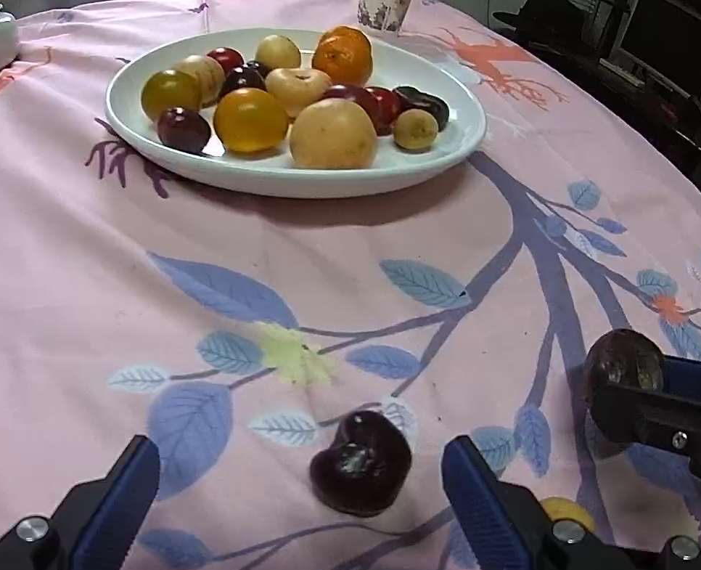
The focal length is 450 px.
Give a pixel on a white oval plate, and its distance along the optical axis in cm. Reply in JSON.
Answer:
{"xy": [300, 181], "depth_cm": 19.8}

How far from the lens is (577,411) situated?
0.566 ft

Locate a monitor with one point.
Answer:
(677, 43)

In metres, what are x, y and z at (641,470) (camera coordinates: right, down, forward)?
(0.132, 0.077, 0.154)

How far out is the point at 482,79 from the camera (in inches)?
16.07

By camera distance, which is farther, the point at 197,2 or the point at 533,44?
the point at 533,44

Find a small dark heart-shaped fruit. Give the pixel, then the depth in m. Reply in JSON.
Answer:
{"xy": [359, 475], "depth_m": 0.123}

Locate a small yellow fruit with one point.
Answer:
(568, 511)

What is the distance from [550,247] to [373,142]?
4.70 inches

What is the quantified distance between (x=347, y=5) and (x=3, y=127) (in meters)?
0.493

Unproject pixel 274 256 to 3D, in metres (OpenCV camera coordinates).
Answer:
(-0.035, -0.013, 0.203)

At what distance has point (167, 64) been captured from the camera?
0.299 meters

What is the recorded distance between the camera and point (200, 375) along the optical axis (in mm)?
156

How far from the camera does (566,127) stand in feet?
1.209

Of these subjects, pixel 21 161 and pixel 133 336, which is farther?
pixel 21 161

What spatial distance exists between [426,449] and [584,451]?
0.074 metres

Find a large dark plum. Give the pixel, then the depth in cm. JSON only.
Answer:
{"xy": [622, 366], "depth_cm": 14.8}

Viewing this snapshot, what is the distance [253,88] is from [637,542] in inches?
11.55

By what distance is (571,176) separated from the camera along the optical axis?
0.310 metres

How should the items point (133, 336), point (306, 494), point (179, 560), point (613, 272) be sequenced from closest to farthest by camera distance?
1. point (179, 560)
2. point (306, 494)
3. point (133, 336)
4. point (613, 272)

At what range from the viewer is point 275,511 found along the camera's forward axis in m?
0.126

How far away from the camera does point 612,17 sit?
45.79 inches
